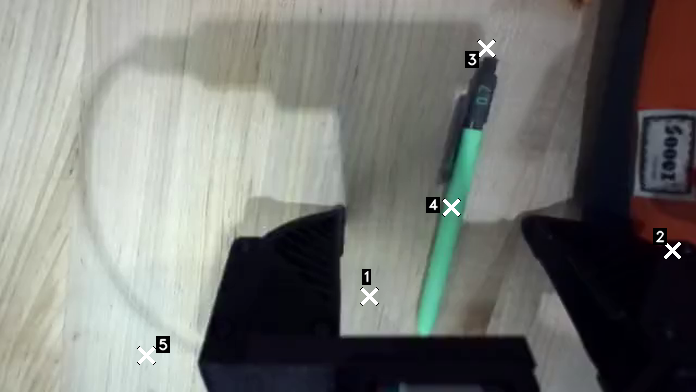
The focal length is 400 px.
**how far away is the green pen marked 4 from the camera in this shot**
Roughly 20.1 centimeters

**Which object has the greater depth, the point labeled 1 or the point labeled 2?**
The point labeled 1

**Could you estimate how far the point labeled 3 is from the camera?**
Roughly 19.2 centimeters

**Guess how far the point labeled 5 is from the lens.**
Roughly 22.0 centimeters

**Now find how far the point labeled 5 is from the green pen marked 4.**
Roughly 18.5 centimeters

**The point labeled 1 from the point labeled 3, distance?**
Roughly 14.0 centimeters

